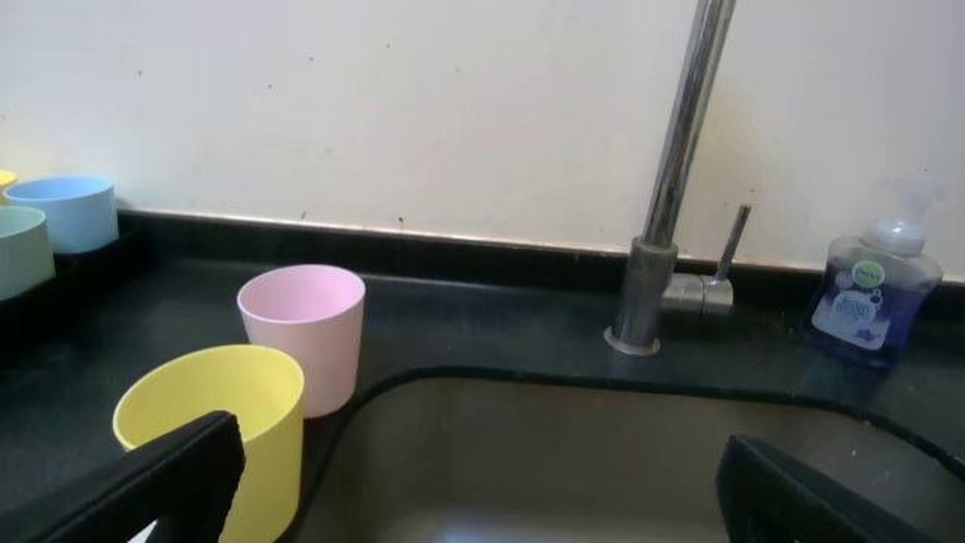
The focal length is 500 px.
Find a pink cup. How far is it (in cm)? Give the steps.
Position in the image: (303, 335)
Endpoints: (247, 334), (360, 345)
Apparent size = sqrt((360 - 247)**2 + (345 - 334)**2) = 114 px
Actual size ~ 6.7 cm
Depth = focal length * actual size / apparent size = 500 * 6.7 / 114 = 29.4 cm
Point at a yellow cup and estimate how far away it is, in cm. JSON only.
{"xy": [269, 477], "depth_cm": 22.3}
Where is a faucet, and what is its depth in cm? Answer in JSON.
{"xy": [680, 180], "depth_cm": 37.7}
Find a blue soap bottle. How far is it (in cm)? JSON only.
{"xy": [876, 294], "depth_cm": 40.5}
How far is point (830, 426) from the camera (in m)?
0.380
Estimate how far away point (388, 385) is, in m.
0.363
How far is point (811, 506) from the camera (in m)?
0.071
